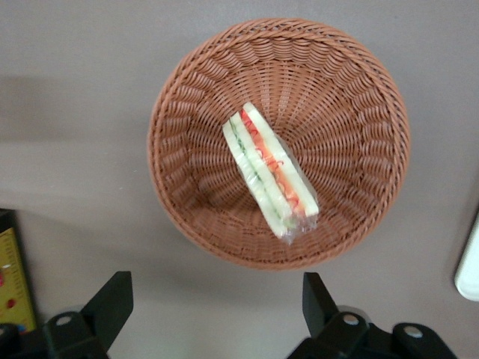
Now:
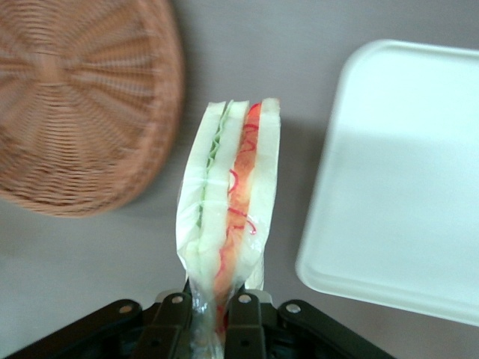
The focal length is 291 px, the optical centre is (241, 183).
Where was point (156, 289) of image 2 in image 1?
hidden
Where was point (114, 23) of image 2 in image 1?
[330, 118]
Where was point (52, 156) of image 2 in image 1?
[256, 220]
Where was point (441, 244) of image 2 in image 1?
out of view
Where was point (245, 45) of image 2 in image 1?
[428, 125]
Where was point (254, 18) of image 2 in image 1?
[437, 105]
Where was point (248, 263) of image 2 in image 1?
moved
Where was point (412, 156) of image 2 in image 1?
out of view
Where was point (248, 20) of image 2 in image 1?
[432, 107]
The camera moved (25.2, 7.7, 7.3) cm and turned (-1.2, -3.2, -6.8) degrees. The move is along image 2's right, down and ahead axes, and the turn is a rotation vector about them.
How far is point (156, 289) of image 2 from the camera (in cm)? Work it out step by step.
Match in image 1: hidden, so can't triangulate
Depth ≈ 39.5 cm
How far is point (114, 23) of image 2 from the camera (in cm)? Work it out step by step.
Match in image 1: (330, 118)
Lens distortion: small
With the camera's turn undone = (330, 118) rotated by (1.2, 3.2, 6.8) degrees = (356, 122)
Parallax in x = 356 - 114 = 242 px
Pixels from centre = 356 - 241 = 115 px
Depth = (focal length · move right - pixels from centre · move ahead) / parallax = (291 · 25.2 - 115 · 7.3) / 242 = (7333.2 - 839.5) / 242 = 6493.7 / 242 = 26.8 cm
